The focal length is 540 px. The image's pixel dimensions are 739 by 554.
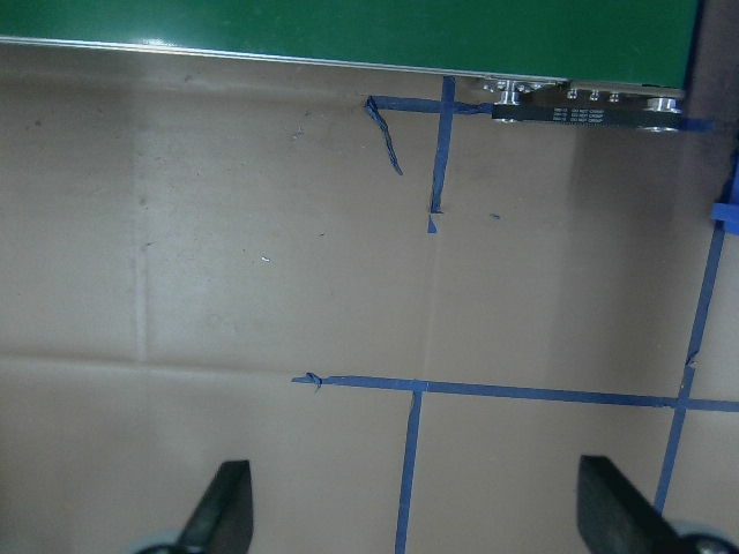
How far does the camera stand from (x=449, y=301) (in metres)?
0.467

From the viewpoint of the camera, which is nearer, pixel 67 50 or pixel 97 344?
pixel 67 50

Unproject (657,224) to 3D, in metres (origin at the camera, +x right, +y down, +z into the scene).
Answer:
(0.240, -0.044, 0.451)

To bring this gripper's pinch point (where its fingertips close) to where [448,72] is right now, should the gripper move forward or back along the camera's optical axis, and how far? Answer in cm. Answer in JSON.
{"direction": "forward", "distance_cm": 19.9}

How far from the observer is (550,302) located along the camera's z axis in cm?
46.6

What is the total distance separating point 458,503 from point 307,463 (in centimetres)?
14.9

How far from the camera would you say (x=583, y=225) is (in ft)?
1.481

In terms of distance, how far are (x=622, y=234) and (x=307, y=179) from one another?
0.269 metres

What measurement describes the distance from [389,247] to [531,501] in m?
0.279

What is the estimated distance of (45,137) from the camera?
438mm

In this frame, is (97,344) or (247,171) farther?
(97,344)

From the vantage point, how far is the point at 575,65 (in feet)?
1.163

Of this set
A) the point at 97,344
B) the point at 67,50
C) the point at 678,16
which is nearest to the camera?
the point at 678,16

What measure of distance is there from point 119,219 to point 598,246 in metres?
0.405

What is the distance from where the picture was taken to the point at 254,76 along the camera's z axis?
42.7 centimetres

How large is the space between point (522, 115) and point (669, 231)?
175 millimetres

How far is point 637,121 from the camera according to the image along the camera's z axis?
1.201 feet

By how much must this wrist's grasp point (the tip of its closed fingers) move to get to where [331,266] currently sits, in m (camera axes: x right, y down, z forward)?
(-0.046, -0.067, 0.300)

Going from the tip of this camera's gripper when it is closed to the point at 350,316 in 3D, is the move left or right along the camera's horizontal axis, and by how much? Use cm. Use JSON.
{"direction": "left", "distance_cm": 3.1}

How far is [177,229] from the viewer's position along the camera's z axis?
454 mm

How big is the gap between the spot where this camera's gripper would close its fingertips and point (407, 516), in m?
0.392

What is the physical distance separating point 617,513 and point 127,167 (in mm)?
436

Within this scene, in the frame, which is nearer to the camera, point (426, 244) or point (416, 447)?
point (426, 244)

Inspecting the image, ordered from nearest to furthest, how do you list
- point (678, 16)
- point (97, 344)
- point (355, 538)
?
point (678, 16)
point (97, 344)
point (355, 538)

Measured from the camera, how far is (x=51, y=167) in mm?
443

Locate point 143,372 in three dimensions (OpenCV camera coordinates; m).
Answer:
(-0.205, 0.085, 0.482)

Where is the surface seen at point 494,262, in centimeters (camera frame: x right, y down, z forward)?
(10.5, -1.2, 45.9)
